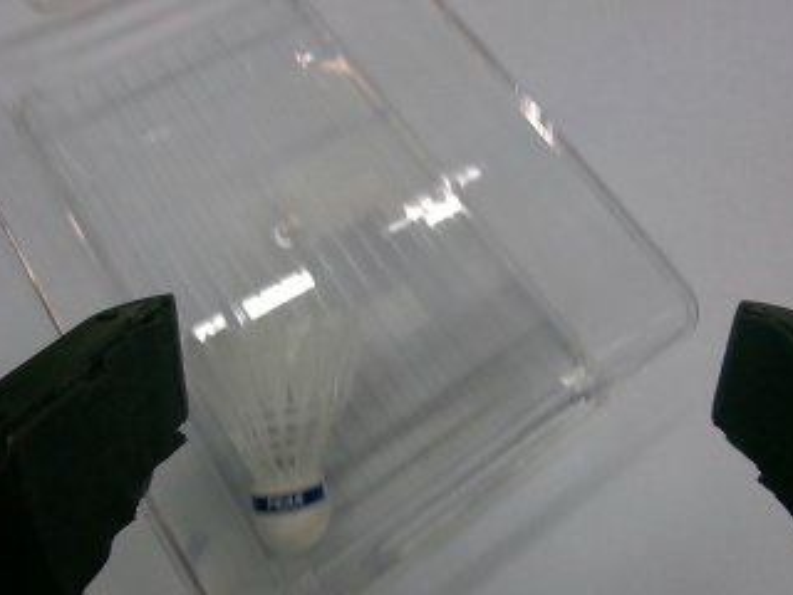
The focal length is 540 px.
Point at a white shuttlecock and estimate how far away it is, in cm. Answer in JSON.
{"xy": [276, 363], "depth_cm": 21.9}
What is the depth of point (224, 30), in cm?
27.0
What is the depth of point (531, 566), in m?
0.202
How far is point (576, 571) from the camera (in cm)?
20.3
